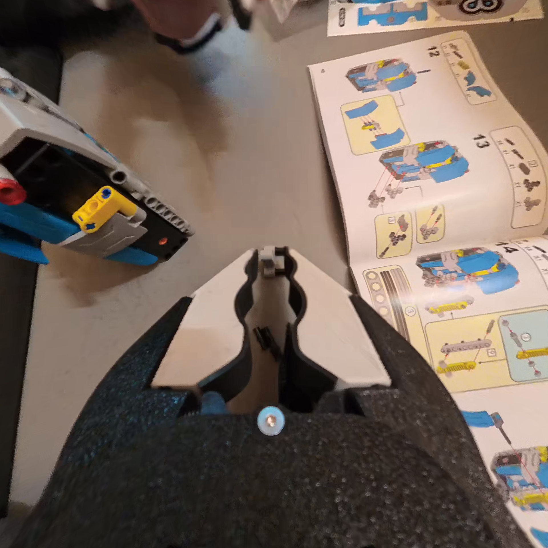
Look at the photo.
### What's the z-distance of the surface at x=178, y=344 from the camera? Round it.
7 centimeters

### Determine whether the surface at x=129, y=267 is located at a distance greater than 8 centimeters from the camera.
yes

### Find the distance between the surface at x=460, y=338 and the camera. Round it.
14 centimeters

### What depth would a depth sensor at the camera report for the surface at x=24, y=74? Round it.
22 centimeters

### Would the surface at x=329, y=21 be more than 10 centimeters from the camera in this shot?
yes

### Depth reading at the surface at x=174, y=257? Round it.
18 centimeters

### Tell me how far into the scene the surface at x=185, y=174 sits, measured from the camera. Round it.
20 centimeters

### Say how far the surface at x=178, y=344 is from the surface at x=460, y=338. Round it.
16 centimeters

